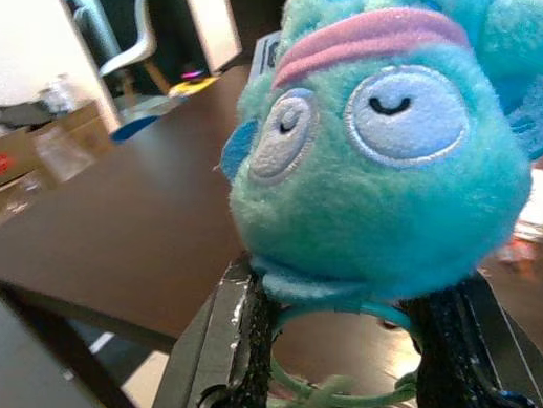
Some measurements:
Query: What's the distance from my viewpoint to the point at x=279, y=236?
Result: 8.1 cm
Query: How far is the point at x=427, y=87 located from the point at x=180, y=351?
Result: 6.4 cm
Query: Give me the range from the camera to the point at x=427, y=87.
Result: 7.4 cm
